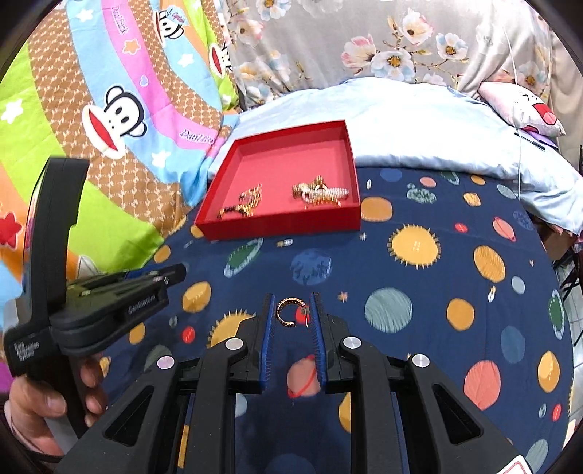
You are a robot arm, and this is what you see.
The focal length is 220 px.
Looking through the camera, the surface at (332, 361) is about 2.8 inches away.
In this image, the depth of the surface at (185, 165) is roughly 18.7 inches.
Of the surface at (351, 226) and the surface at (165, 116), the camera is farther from the surface at (165, 116).
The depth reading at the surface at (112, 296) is 3.6 inches.
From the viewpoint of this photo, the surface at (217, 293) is 10.7 inches away.
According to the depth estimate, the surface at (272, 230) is 12.3 inches from the camera.
